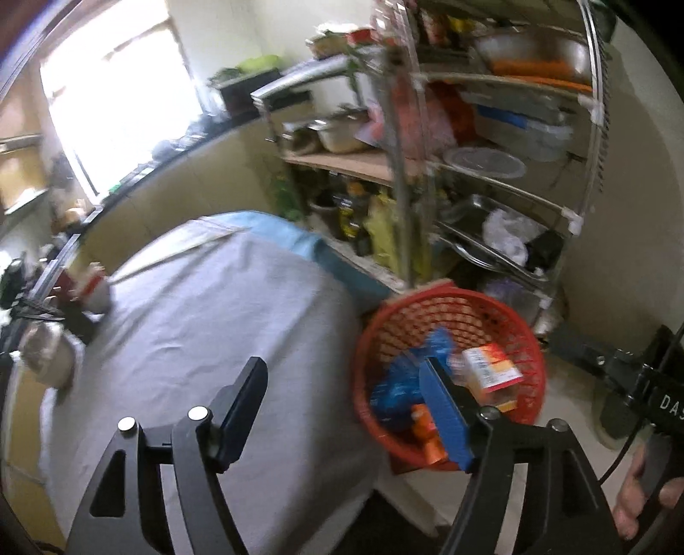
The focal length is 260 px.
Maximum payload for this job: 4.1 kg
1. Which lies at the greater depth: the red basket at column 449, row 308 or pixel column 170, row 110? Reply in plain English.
From the camera's viewpoint, the farther of the red basket at column 449, row 308 and pixel column 170, row 110 is pixel column 170, row 110.
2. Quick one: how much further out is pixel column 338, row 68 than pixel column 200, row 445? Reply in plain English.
Relative to pixel column 200, row 445, pixel column 338, row 68 is further back by 13.9 in.
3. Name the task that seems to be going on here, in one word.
Tidying
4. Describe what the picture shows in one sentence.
Black gripper fingers reach into a cluttered kitchen with a cloth-covered surface, a red basket holding packets, and metal shelves stacked with pots and containers.
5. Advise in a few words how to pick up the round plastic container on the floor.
Grip its rim and keep level
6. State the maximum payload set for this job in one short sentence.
The maximum payload is 4.1 kg.
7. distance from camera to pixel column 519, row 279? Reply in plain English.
The range from the camera to pixel column 519, row 279 is 17.9 in.
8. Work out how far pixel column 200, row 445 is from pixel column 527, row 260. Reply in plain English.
As the crow flies, pixel column 200, row 445 to pixel column 527, row 260 is 22.7 in.
